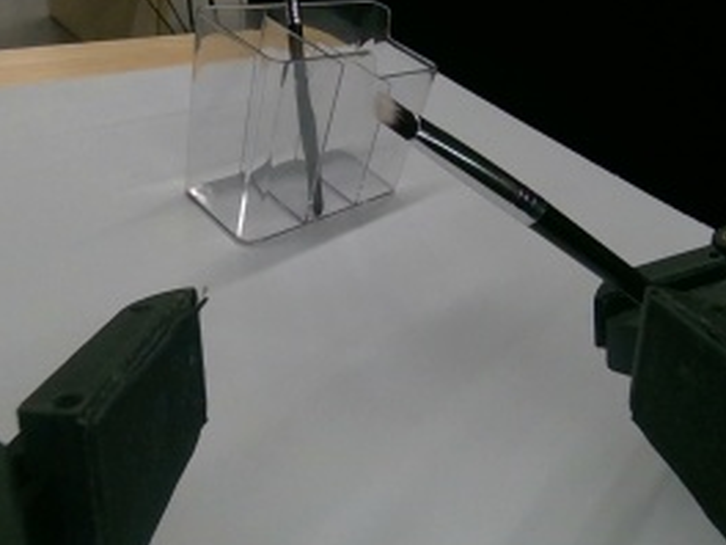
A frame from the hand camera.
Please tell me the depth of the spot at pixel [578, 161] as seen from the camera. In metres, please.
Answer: About 0.512 m.
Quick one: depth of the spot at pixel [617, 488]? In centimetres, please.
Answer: About 25.2 cm.
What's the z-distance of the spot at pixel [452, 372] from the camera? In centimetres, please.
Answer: About 28.0 cm.
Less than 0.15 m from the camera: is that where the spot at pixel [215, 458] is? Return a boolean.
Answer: False
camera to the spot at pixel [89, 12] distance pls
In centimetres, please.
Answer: About 169.8 cm.
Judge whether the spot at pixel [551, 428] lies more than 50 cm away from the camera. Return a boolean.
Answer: False
